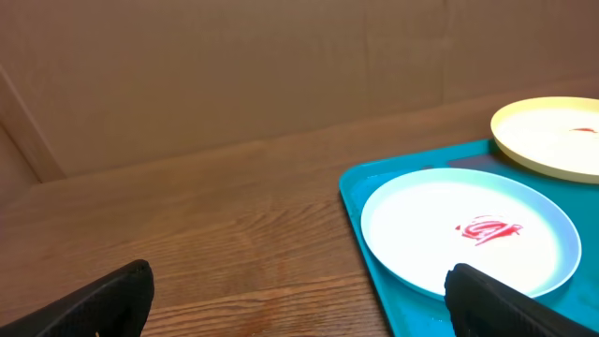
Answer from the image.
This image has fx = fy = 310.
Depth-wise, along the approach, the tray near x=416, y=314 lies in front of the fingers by 97 mm.
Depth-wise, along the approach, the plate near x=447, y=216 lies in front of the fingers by 200 mm.
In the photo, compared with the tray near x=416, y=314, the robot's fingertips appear higher.
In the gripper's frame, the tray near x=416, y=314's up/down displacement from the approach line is 140 mm down.
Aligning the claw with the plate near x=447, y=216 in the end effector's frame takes 158 mm right and 117 mm down.
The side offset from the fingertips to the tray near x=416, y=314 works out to 94 mm right.
